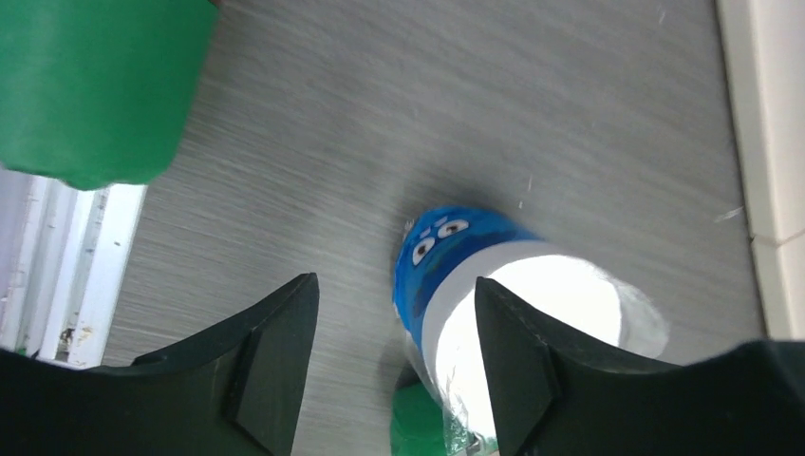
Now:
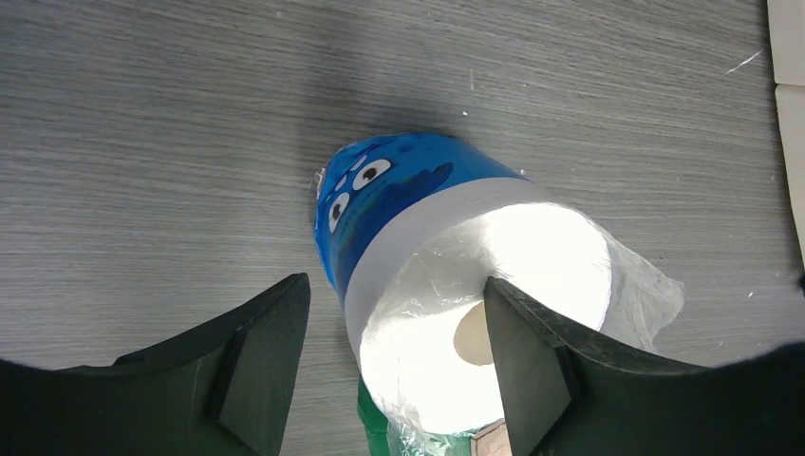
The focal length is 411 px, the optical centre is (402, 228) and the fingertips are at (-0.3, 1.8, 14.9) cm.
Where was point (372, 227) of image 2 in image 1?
[453, 262]
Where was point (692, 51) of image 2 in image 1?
[689, 199]
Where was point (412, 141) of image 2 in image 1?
[481, 214]
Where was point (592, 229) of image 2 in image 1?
[603, 279]
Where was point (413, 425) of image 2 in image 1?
[459, 423]
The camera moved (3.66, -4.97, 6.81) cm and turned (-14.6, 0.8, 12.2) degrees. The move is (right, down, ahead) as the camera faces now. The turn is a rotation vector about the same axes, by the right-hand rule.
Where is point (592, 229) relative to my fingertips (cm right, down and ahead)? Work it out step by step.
Match in image 1: (603, 279)
Lens distortion: small
With the camera's turn undone = (603, 279) rotated by (14.6, -0.8, -12.2) degrees = (594, 131)
Shift in y = 131 − 229 = -98 px
Pixels from centre = 131 − 228 = -97 px
Depth = (focal length × move down − pixels from centre × move ahead) / shift = (411 × (-4.97) − (-97) × 6.81) / (-98) = (-2042.67 − (-660.57)) / (-98) = -1382.1 / (-98) = 14.1 cm
Right of the camera = (x − centre x) × depth / focal length = (592 − 402) × 14.1 / 411 = 6.5 cm
Down from the camera = (y − centre y) × depth / focal length = (229 − 228) × 14.1 / 411 = 0.0 cm
From the fingertips = (right, down, depth) − fingertips = (6.5, 0.0, 14.1) − (-0.3, 1.8, 14.9) = (6.8, -1.8, -0.8) cm
Is that point where the fingertips would close? no
